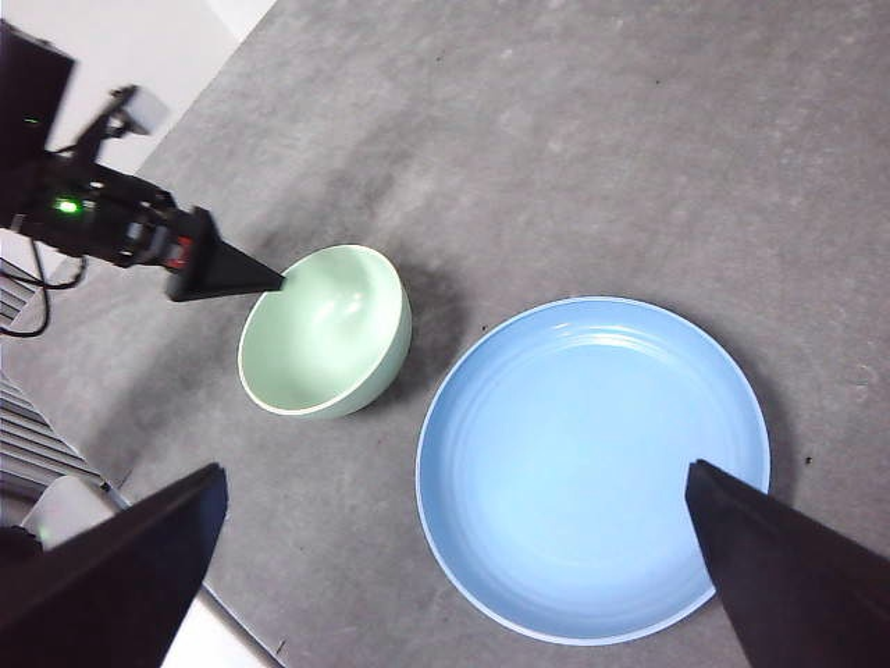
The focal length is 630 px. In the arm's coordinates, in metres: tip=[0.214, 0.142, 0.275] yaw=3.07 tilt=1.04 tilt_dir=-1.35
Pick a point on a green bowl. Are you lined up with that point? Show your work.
Green bowl: pixel (326, 340)
Where the gripper would land if lowered vertically: (679, 658)
Gap right in the image ≈ -0.222 m
Gap up in the image ≈ 0.234 m
Image right, in the arm's axes = (cos(yaw), sin(yaw)) = (cos(3.07), sin(3.07)) = (-0.997, 0.072)
Image up, in the arm's axes = (-sin(yaw), cos(yaw)) = (-0.072, -0.997)
Move = gap right * image right + gap up * image up = -0.222 * (-0.997, 0.072) + 0.234 * (-0.072, -0.997) = (0.204, -0.249) m
Target = tip + move = (0.214, 0.142) + (0.204, -0.249) = (0.418, -0.107) m
Distance to move = sqrt(0.204^2 + (-0.249)^2) = 0.322 m
Lined up (within 0.02 m)? 0.322 >= 0.02, so no
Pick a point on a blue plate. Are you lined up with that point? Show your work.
Blue plate: pixel (563, 432)
Where the gripper would land if lowered vertically: (679, 658)
Gap right in the image ≈ -0.042 m
Gap up in the image ≈ 0.124 m
Image right, in the arm's axes = (cos(yaw), sin(yaw)) = (cos(3.07), sin(3.07)) = (-0.997, 0.072)
Image up, in the arm's axes = (-sin(yaw), cos(yaw)) = (-0.072, -0.997)
Move = gap right * image right + gap up * image up = -0.042 * (-0.997, 0.072) + 0.124 * (-0.072, -0.997) = (0.033, -0.127) m
Target = tip + move = (0.214, 0.142) + (0.033, -0.127) = (0.247, 0.015) m
Distance to move = sqrt(0.033^2 + (-0.127)^2) = 0.131 m
Lined up (within 0.02 m)? 0.131 >= 0.02, so no
